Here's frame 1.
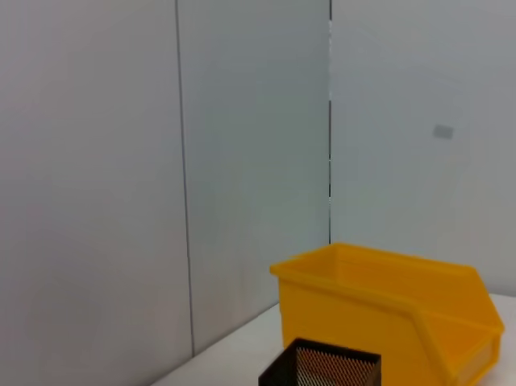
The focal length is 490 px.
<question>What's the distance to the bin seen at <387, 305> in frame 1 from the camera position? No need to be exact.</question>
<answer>About 19 in.</answer>
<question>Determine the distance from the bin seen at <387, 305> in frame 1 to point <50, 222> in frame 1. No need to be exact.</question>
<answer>About 13 in.</answer>
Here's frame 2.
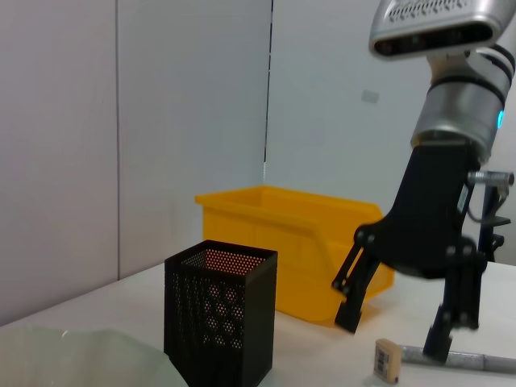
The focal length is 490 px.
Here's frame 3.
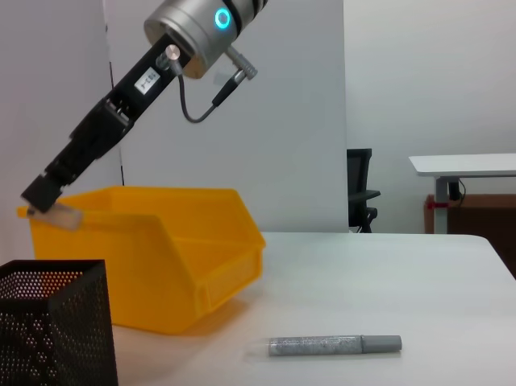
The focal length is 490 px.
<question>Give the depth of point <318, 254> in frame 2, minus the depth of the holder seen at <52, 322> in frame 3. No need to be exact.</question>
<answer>9 in.</answer>
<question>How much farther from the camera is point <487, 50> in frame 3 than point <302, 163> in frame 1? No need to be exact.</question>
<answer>64 in.</answer>
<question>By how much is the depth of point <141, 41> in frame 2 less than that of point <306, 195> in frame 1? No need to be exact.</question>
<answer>9 in.</answer>
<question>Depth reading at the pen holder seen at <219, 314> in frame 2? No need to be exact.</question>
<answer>About 15 in.</answer>
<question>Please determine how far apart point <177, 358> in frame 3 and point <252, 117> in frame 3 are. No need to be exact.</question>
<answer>About 19 in.</answer>
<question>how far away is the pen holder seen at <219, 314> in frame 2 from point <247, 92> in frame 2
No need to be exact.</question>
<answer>About 23 in.</answer>
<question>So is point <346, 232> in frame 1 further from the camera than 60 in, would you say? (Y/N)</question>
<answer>N.</answer>
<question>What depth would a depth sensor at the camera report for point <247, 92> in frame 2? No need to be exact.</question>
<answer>About 35 in.</answer>
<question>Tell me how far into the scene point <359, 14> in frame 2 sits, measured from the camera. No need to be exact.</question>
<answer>About 34 in.</answer>
